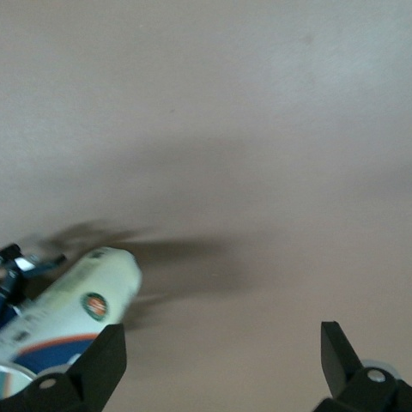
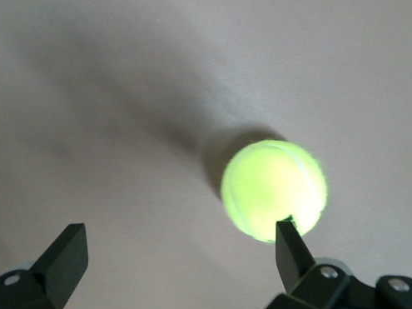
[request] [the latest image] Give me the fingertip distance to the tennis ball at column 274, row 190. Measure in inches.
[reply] 2.3 inches
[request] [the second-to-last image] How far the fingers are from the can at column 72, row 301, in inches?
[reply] 7.3 inches
